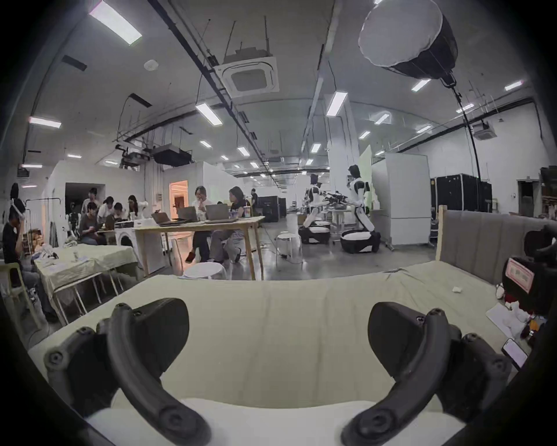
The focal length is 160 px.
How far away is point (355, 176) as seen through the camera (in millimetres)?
2652

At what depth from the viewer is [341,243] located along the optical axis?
281.6cm

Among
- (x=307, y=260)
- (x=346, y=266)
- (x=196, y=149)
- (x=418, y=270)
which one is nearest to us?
(x=418, y=270)

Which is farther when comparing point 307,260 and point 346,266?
point 307,260

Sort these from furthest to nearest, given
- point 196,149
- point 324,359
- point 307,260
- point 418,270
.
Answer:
point 196,149 > point 307,260 > point 418,270 > point 324,359

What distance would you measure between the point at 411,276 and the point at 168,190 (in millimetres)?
8351

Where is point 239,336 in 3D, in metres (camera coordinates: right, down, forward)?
(-0.127, 0.362, 0.442)

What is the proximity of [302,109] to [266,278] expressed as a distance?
6.68 m

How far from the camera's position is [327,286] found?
747mm

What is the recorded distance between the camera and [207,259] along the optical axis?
2.41 m

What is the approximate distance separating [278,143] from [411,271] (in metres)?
9.21

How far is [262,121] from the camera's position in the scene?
671.1 cm

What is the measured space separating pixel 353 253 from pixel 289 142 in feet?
25.36

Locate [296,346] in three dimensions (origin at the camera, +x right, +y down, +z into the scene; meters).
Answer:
(0.050, 0.357, 0.393)

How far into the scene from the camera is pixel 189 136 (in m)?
7.09

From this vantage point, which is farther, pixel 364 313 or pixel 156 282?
pixel 156 282

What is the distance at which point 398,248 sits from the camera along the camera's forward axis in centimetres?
252.7

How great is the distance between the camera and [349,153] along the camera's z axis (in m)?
5.16

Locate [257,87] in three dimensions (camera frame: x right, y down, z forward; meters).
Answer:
(-0.420, -2.612, 2.456)

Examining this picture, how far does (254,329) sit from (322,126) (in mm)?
8175

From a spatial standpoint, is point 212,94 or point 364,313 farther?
point 212,94

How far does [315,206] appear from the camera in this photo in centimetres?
347.7

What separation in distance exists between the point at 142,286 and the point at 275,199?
7630mm
